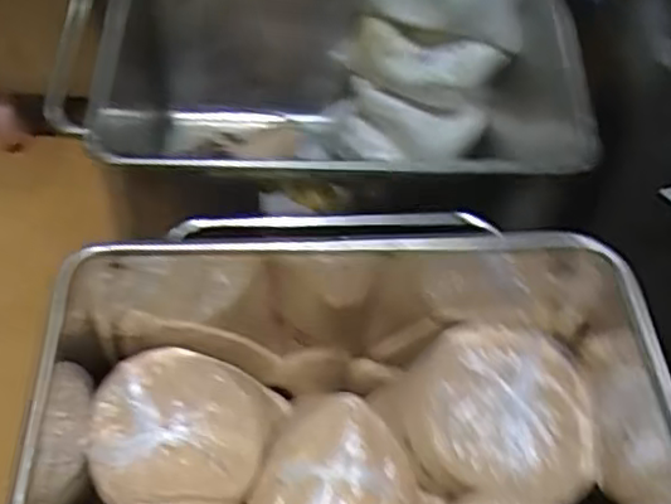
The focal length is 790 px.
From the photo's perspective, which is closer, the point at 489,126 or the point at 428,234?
the point at 428,234

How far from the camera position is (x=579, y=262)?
990 mm

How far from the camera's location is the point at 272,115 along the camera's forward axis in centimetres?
171.4

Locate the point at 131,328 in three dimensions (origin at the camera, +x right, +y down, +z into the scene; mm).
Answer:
(-282, 106, 1081)

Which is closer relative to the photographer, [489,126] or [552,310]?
[552,310]

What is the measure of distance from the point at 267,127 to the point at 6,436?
84.2 cm

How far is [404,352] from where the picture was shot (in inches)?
46.16

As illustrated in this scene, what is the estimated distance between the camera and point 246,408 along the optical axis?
1032 mm

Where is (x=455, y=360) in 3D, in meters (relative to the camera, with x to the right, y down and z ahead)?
(0.156, 0.143, 1.063)

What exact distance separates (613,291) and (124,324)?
2.089 ft

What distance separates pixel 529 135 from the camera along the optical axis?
1.527 m

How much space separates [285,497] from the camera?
1.014m

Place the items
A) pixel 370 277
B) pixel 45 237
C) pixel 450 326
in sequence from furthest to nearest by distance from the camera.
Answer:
1. pixel 45 237
2. pixel 370 277
3. pixel 450 326

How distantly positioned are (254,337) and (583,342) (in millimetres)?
459

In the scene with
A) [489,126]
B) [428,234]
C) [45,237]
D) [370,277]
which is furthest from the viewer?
[45,237]

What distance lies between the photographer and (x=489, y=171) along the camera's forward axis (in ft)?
3.377

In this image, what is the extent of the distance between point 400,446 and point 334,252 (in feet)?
0.931

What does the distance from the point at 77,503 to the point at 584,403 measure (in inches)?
25.84

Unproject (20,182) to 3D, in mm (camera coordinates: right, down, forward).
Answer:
(-734, -163, 1801)

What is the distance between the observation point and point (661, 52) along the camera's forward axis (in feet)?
3.355

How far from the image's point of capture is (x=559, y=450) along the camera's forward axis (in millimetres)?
1015

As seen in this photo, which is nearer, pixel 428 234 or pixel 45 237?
pixel 428 234

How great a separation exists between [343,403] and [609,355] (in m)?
0.358
